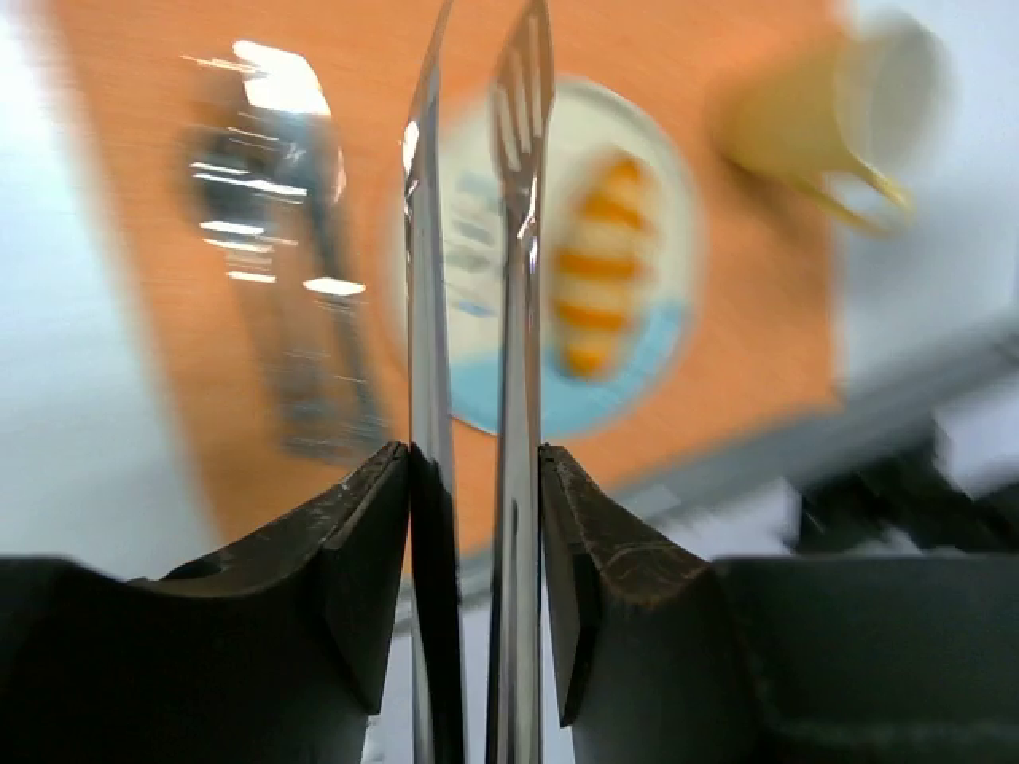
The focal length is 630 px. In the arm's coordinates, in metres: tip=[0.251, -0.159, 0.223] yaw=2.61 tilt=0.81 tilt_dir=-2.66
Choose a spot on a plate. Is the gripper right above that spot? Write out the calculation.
Plate: at (480, 191)
Going straight down, the gripper lands at: (301, 345)
Offset right in the picture ≈ 0.098 m
Offset up in the picture ≈ 0.078 m
Picture right, in the arm's axes = (cos(yaw), sin(yaw)) = (cos(2.61), sin(2.61)) = (-0.862, 0.507)
Picture up, in the arm's axes = (-sin(yaw), cos(yaw)) = (-0.507, -0.862)
Move = offset right * picture right + offset up * picture up = 0.098 * (-0.862, 0.507) + 0.078 * (-0.507, -0.862) = (-0.124, -0.018) m
Target = tip + move = (0.251, -0.159) + (-0.124, -0.018) = (0.127, -0.177) m
Distance to move = sqrt((-0.124)^2 + (-0.018)^2) = 0.125 m
Lined up (within 0.02 m)? 0.125 >= 0.02, so no
